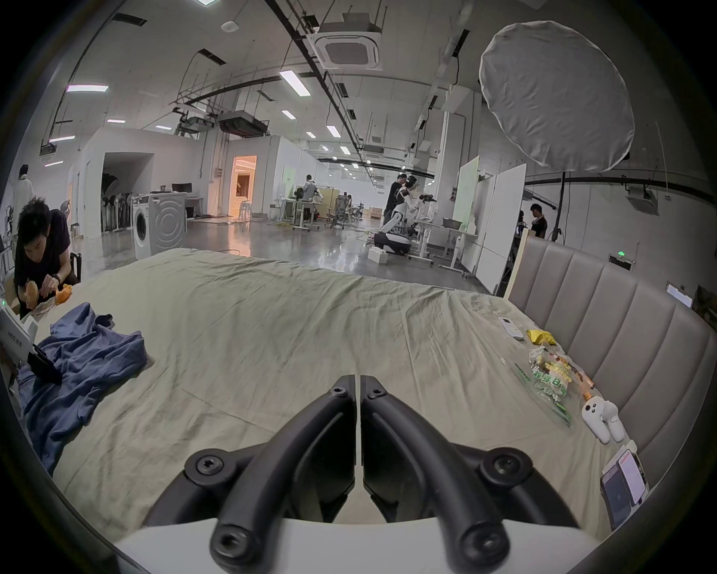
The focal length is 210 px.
- Distance of the spot at (223, 361) from the lens, in meters? Round it.
- Roughly 0.3 m
- In this picture, how far from the camera is the spot at (222, 230), in meters? Round it.
- Roughly 4.3 m
- Depth ordering question: the spot at (190, 239) in front of the spot at (352, 128) relative to the camera? Yes or no?
- Yes
- The spot at (522, 425) is how far from the camera, in meters? Round it.
- Roughly 0.3 m
